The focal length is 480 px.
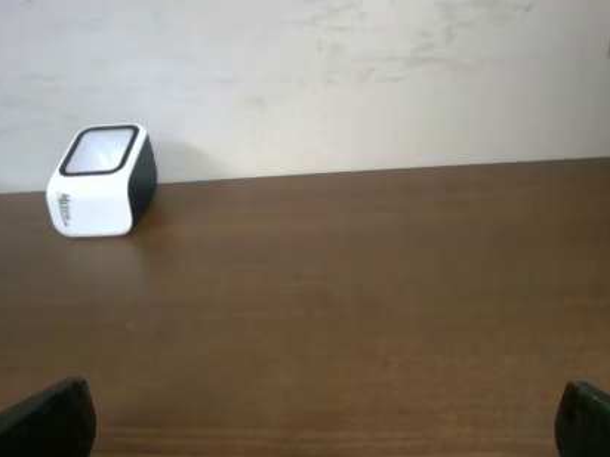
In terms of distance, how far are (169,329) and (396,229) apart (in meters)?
0.241

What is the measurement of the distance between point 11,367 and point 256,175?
367 millimetres

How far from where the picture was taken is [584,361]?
317mm

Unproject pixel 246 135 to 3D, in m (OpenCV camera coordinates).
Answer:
(-0.074, -0.120, 0.620)

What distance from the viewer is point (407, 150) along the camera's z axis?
2.043 feet

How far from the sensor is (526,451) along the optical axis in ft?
0.866

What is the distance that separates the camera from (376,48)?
56.1cm

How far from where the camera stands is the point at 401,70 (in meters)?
0.572

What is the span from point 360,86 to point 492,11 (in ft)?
0.557

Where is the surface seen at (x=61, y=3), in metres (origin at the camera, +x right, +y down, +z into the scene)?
(-0.275, -0.255, 0.550)

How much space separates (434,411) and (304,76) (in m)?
0.422

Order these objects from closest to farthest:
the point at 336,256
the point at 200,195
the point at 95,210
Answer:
the point at 336,256 → the point at 95,210 → the point at 200,195

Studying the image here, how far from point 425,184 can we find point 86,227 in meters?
0.390

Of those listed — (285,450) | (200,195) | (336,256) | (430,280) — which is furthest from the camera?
(200,195)

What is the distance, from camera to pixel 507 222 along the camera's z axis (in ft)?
1.592

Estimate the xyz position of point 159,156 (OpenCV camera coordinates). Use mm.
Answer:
(-191, -95, 638)

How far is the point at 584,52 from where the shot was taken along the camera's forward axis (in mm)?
552

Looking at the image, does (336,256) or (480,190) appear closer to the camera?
(336,256)

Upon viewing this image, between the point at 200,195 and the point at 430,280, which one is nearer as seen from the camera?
the point at 430,280

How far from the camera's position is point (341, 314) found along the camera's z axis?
38.3 cm

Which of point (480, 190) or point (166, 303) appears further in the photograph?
point (480, 190)

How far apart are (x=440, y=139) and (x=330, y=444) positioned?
0.441 metres

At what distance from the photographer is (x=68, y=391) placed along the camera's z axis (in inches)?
3.48
